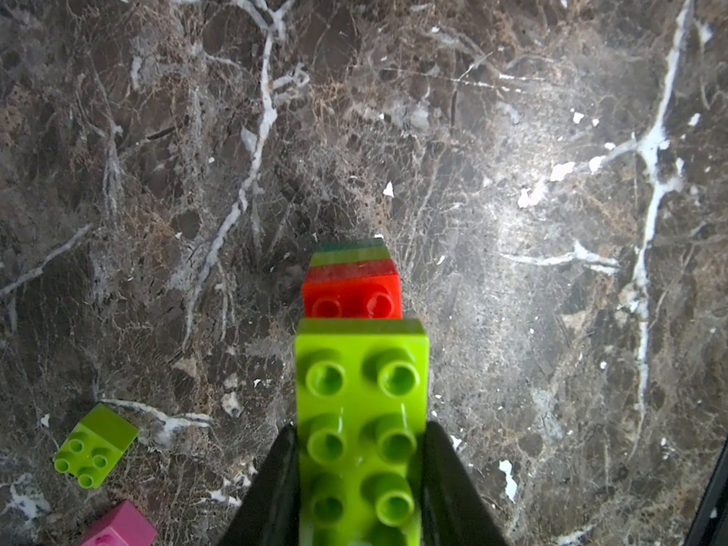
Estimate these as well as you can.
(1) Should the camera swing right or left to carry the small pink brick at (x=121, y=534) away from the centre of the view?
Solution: right
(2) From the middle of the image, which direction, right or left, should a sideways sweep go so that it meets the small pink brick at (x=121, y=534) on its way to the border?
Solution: left
